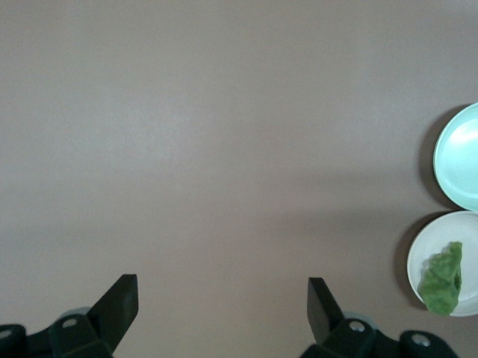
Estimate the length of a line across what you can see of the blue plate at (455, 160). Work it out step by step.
Actual span ≈ 15.4 cm
Endpoints: (455, 115), (455, 203)
Span in the image = 203 - 115 = 88 px
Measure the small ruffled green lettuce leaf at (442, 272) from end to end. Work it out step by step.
Actual span ≈ 12.0 cm
Endpoints: (435, 312), (447, 248)
Span in the image = √((447 - 435)² + (312 - 248)²) = 65 px
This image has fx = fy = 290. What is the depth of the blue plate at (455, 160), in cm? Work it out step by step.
Distance = focal length · actual span / span in the image = 290 · 15.4 / 88 = 50.8 cm
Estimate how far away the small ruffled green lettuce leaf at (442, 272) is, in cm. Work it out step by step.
Distance = focal length · actual span / span in the image = 290 · 12.0 / 65 = 53.5 cm
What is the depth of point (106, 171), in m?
0.54
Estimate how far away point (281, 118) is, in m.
0.52
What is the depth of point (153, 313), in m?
0.56
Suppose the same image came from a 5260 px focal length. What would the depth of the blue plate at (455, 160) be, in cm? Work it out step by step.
Distance = focal length · actual span / span in the image = 5260 · 15.4 / 88 = 920.5 cm
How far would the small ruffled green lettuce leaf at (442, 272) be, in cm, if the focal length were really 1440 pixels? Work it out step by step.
Distance = focal length · actual span / span in the image = 1440 · 12.0 / 65 = 265.8 cm
